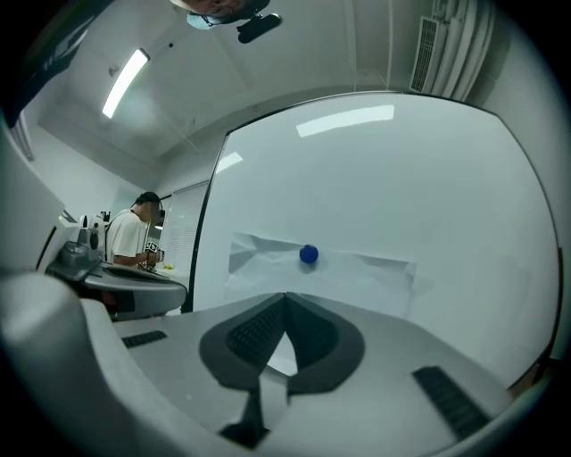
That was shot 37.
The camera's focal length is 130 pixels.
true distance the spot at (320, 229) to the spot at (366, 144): 8.0 inches
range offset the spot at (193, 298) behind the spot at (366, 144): 1.7 inches
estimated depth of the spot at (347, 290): 6.8 inches
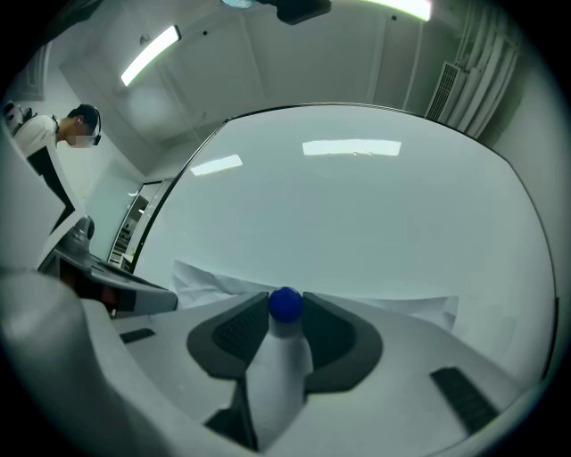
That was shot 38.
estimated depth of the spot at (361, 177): 5.7 inches
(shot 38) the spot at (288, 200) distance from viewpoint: 5.9 inches
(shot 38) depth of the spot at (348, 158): 6.4 inches
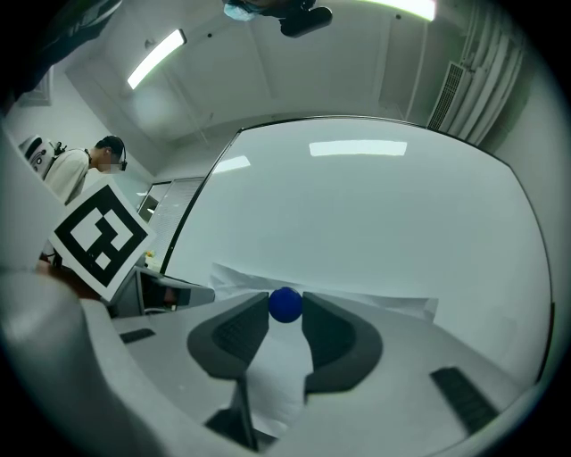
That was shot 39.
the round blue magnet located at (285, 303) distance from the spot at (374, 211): 6.1 inches
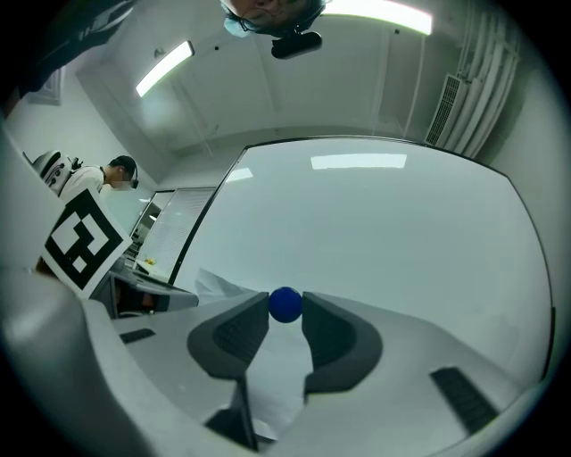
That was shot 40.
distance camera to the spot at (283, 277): 7.3 inches
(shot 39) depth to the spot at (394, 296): 4.5 inches
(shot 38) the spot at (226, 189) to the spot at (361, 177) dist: 7.2 inches
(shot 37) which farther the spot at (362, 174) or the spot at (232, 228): the spot at (232, 228)
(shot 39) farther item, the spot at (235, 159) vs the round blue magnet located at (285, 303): the spot at (235, 159)
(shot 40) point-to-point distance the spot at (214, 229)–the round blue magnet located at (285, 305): 9.1 inches
